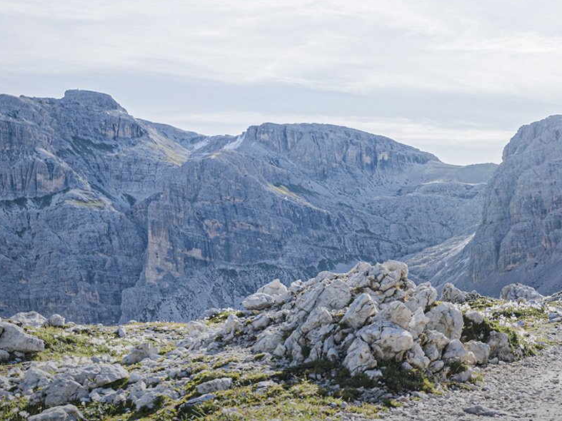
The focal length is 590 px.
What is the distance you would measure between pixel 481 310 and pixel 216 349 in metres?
13.0

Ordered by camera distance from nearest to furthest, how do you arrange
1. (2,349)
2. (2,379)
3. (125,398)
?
(125,398), (2,379), (2,349)

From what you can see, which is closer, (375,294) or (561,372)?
(561,372)

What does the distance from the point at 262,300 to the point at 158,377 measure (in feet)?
38.4

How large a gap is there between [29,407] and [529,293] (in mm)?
47963

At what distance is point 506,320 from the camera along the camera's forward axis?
2339 centimetres

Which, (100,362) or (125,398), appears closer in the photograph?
(125,398)

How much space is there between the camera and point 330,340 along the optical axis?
16.0m

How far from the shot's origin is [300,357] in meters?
16.1

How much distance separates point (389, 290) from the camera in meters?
19.7

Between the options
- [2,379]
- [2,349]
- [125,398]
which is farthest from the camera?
[2,349]

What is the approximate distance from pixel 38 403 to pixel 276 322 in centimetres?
833

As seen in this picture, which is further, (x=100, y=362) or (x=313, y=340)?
(x=100, y=362)

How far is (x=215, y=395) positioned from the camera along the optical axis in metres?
13.5

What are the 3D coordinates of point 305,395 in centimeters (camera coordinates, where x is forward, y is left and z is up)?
(1322, -60, -412)

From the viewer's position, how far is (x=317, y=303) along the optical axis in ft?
62.8

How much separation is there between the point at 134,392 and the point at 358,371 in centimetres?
500

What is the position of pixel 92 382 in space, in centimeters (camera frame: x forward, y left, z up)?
(1536, 426, -411)

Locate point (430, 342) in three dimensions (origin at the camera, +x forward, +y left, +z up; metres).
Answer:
(15.49, -4.07, -3.59)

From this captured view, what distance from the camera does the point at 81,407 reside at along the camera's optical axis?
14012mm

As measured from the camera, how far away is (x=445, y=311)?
17475mm

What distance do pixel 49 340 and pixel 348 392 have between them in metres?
14.6

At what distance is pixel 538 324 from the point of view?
2306 cm
